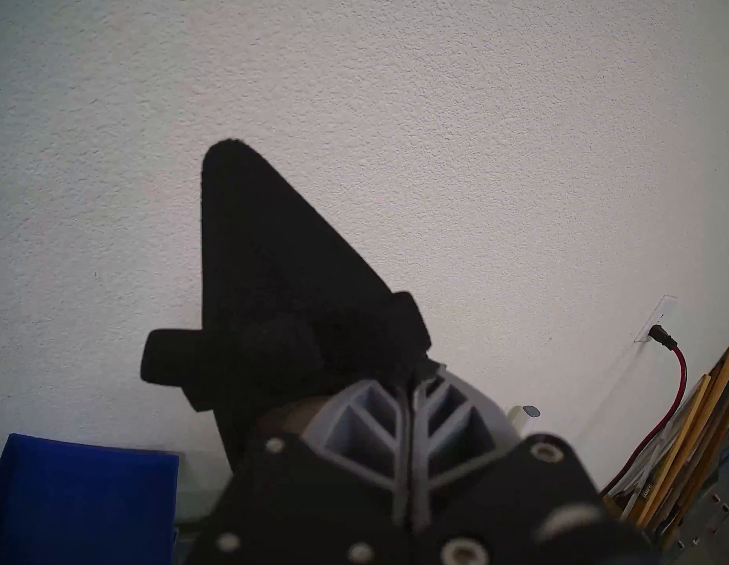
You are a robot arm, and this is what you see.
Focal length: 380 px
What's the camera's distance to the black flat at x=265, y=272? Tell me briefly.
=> The distance from the camera to the black flat at x=265, y=272 is 132 millimetres.
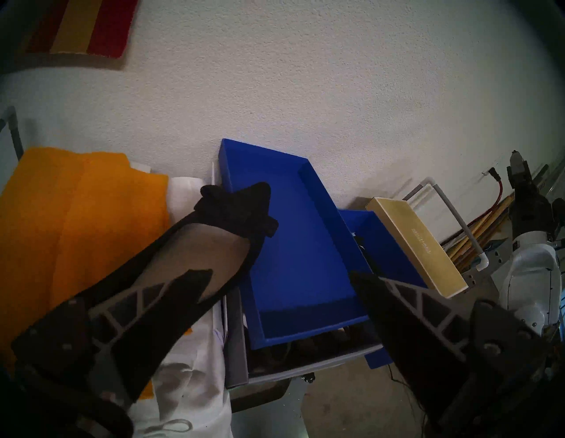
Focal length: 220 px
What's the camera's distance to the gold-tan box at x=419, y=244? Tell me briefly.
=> The distance from the camera to the gold-tan box at x=419, y=244 is 474 millimetres.
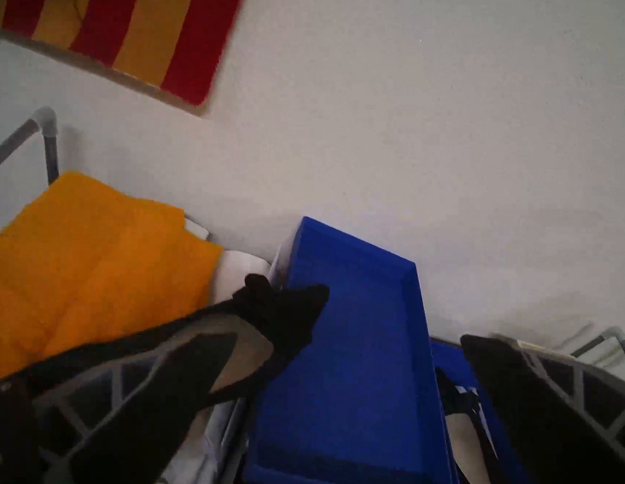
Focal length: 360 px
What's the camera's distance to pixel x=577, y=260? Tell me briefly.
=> The distance from the camera to pixel x=577, y=260 is 463 millimetres.
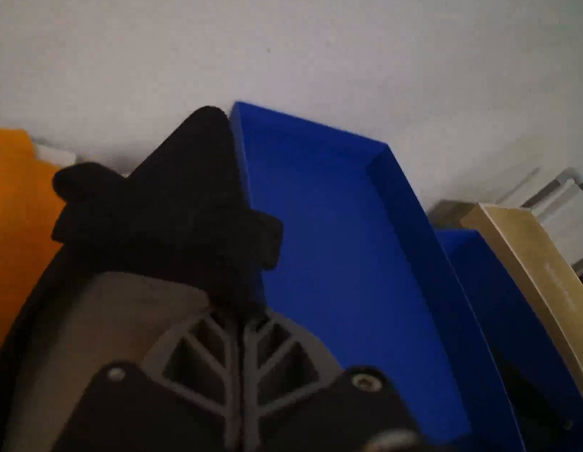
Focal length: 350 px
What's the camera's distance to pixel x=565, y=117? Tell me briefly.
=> The distance from the camera to pixel x=565, y=117 is 466 millimetres.
